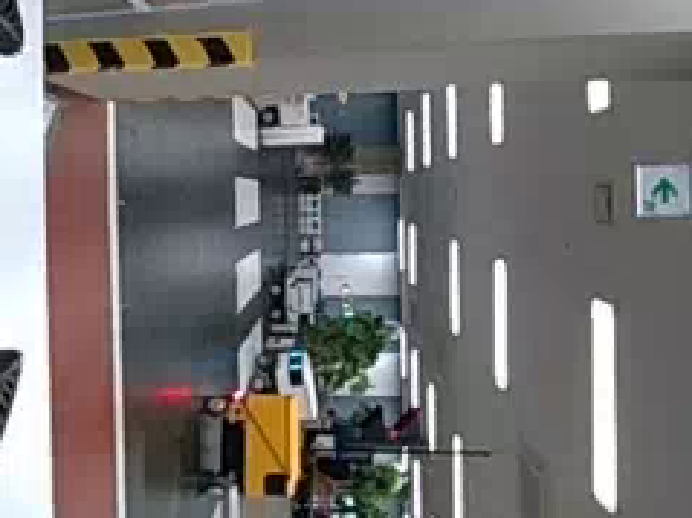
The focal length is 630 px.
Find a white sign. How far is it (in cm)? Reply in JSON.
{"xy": [684, 192], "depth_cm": 275.2}
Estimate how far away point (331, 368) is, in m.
8.98
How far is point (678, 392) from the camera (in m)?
2.98
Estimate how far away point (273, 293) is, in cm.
1000.7
